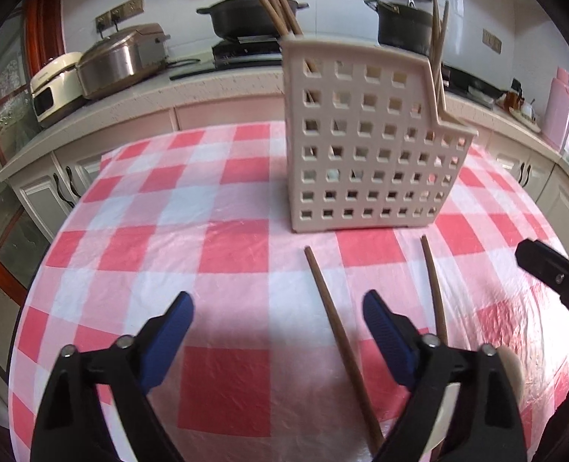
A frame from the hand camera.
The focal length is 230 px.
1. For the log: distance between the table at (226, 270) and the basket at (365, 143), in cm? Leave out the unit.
13.4
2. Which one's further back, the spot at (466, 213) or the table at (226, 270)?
spot at (466, 213)
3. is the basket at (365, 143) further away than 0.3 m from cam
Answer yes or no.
no
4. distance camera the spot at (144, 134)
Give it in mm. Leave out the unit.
362
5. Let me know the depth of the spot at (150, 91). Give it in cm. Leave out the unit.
29.7
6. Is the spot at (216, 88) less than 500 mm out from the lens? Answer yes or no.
yes
